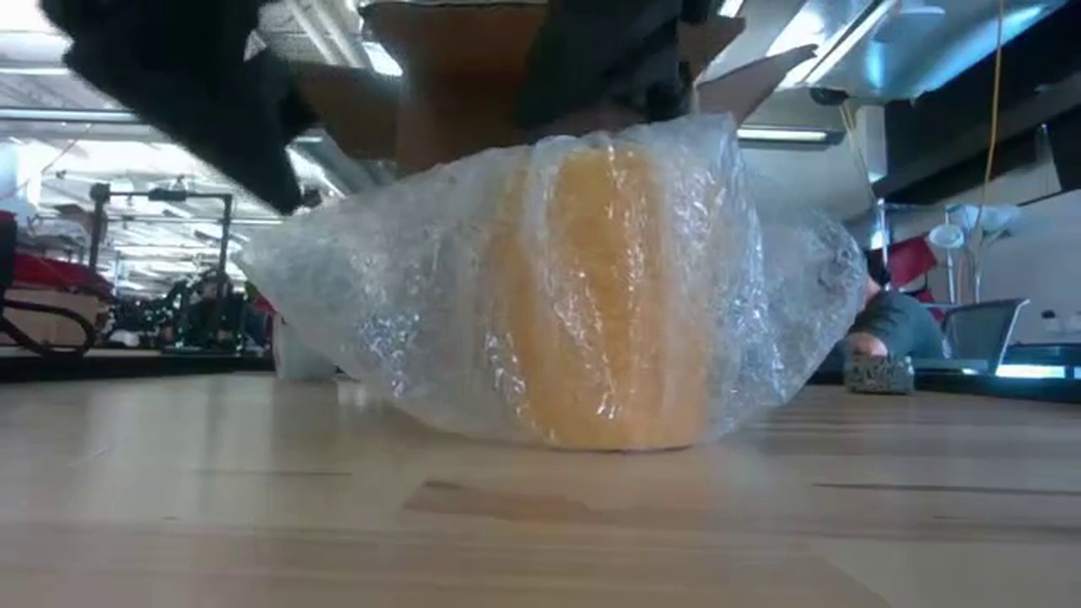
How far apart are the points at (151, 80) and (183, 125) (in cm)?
2.0
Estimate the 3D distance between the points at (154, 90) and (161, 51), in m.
0.014
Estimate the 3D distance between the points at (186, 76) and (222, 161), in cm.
3.5
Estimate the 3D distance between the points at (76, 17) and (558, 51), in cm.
17.1
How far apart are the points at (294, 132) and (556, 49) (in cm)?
17.3
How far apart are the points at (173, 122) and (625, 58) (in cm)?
17.8
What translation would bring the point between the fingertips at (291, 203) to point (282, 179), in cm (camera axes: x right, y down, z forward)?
-0.1, -0.8, -0.5
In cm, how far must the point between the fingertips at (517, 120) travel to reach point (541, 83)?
1.7
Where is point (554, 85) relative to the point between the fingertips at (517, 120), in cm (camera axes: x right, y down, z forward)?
1.5, -1.1, -0.9
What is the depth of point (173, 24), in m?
0.195
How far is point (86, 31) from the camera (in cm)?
21.0
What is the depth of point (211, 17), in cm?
20.1
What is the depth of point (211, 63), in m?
0.206
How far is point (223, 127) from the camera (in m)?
0.209
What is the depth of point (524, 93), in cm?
22.1
